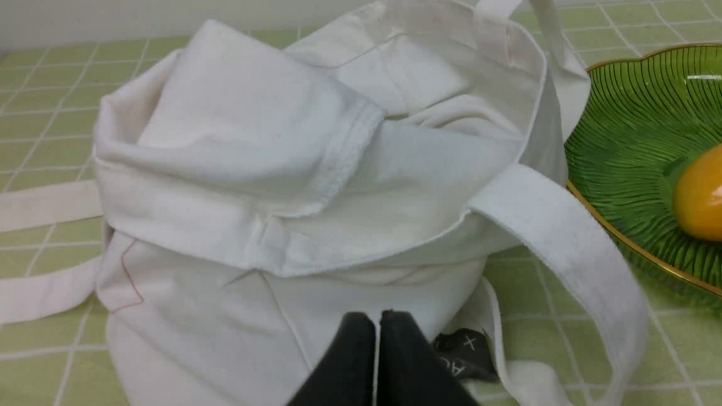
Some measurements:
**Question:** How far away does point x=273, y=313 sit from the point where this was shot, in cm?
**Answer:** 22.9 centimetres

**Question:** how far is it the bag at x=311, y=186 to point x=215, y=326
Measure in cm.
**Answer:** 7.3 centimetres

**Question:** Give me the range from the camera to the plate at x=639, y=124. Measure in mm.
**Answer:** 379 millimetres

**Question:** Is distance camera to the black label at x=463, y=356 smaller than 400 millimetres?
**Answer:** yep

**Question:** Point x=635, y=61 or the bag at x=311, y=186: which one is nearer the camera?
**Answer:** the bag at x=311, y=186

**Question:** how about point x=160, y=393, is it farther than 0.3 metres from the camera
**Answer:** nope

